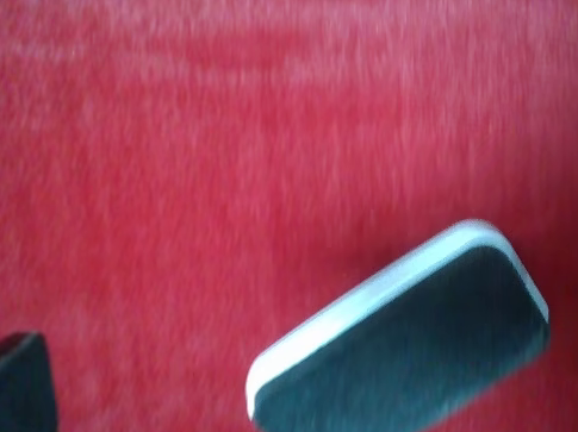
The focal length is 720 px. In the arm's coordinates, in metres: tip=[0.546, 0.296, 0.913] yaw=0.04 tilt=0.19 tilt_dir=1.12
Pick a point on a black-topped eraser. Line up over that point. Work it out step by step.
Black-topped eraser: pixel (405, 357)
Going straight down, the gripper lands at: (294, 163)
Offset right in the picture ≈ 0.042 m
Offset up in the picture ≈ -0.076 m
Picture right, in the arm's axes = (cos(yaw), sin(yaw)) = (cos(0.04), sin(0.04)) = (0.999, 0.040)
Picture up, in the arm's axes = (-sin(yaw), cos(yaw)) = (-0.040, 0.999)
Move = offset right * picture right + offset up * picture up = 0.042 * (0.999, 0.040) + (-0.076) * (-0.040, 0.999) = (0.045, -0.074) m
Goal = tip + move = (0.546, 0.296) + (0.045, -0.074) = (0.591, 0.222) m
Distance to move = sqrt(0.045^2 + (-0.074)^2) = 0.087 m
Already lined up (within 0.02 m)? 0.087 >= 0.02, so no
